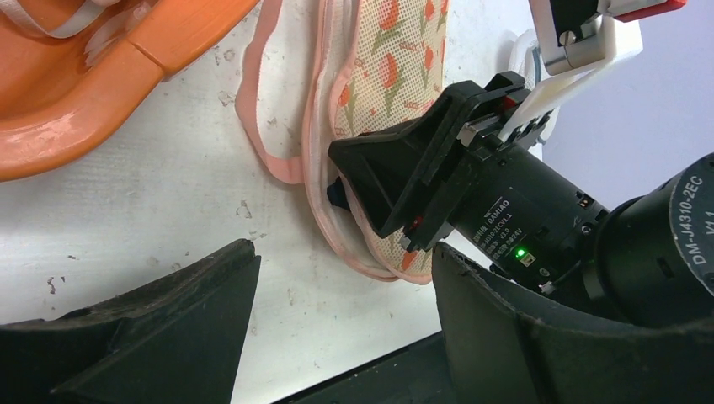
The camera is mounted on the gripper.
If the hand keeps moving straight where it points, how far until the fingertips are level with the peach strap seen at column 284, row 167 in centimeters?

12.2 cm

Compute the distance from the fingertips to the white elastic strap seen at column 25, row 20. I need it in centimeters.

18.6 cm

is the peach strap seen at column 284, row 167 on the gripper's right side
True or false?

False

